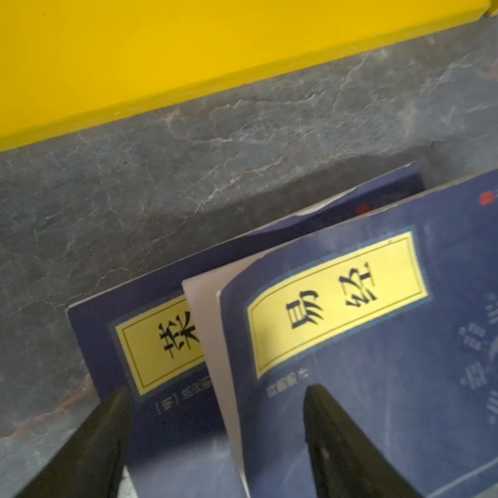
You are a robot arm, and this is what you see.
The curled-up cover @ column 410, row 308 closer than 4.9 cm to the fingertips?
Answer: No.
